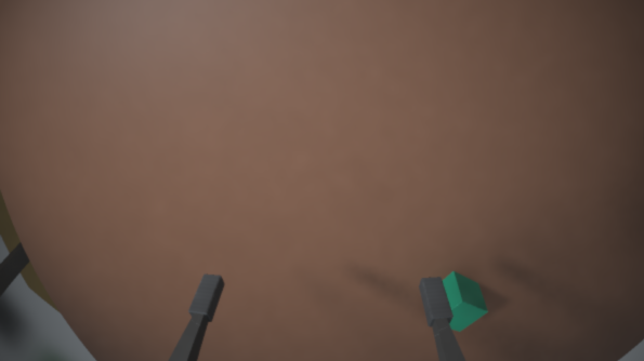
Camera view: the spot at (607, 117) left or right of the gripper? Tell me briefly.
Looks like right.
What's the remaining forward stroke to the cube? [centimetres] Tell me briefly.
2 cm along the approach axis.
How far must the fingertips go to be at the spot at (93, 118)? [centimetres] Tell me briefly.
Around 19 cm to the spot at (93, 118).
